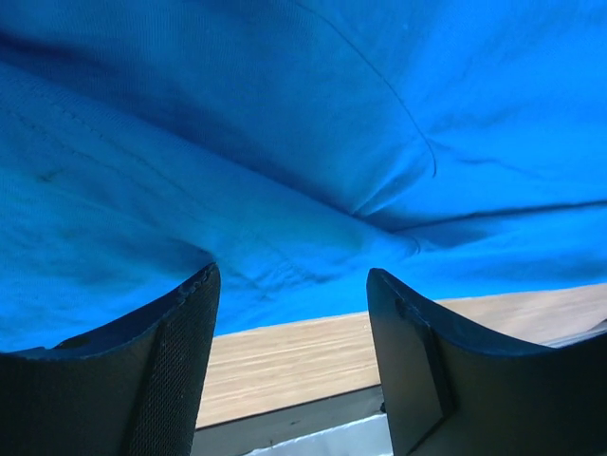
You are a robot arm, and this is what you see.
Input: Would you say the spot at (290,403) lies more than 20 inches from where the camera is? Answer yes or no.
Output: No
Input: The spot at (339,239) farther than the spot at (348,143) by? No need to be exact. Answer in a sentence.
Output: With the spot at (348,143) set to zero depth, the spot at (339,239) sits at 1 inch.
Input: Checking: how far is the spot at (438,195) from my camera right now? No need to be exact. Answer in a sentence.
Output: The depth of the spot at (438,195) is 7 inches.
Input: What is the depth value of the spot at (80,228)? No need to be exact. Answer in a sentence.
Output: Along the camera's viewing axis, the spot at (80,228) is 5 inches out.
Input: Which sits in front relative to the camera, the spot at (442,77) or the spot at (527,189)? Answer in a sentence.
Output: Looking at the spot at (442,77) and the spot at (527,189), what sits nearer the lens is the spot at (442,77).
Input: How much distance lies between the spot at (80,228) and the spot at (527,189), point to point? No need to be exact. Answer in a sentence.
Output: From the spot at (80,228) to the spot at (527,189) it is 8 inches.
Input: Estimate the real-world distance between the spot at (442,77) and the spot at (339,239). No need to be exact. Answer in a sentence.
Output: As the crow flies, the spot at (442,77) to the spot at (339,239) is 3 inches.
